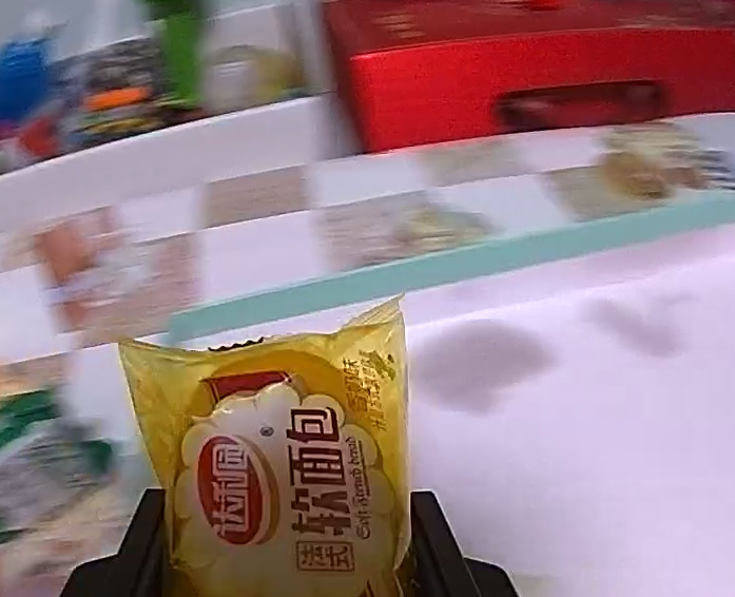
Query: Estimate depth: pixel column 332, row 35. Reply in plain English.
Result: Roughly 52.1 cm.
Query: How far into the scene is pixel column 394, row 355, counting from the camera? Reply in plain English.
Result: It's 12.2 cm away.
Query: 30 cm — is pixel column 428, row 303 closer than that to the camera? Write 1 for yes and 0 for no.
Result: 1
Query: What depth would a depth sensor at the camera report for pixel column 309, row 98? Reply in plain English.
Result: It's about 38.0 cm away.
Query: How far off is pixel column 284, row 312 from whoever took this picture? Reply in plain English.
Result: Around 24.8 cm.
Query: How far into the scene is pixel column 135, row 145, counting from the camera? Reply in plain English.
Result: It's 37.2 cm away.
